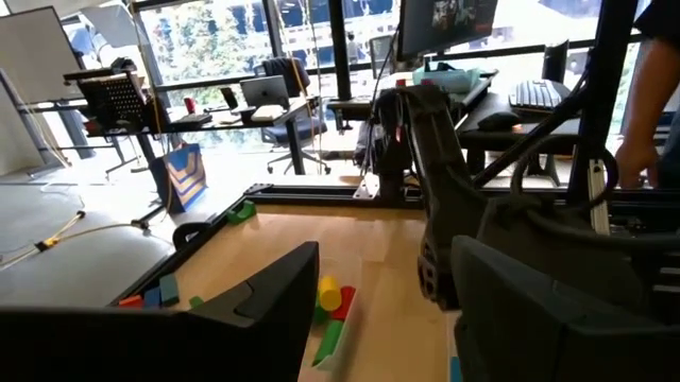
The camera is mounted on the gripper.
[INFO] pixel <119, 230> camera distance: 283 cm
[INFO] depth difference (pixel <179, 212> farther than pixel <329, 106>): 181 cm
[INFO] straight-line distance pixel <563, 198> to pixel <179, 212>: 299 cm
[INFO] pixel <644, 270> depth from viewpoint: 63 cm
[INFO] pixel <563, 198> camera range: 68 cm
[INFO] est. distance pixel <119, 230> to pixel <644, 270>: 327 cm
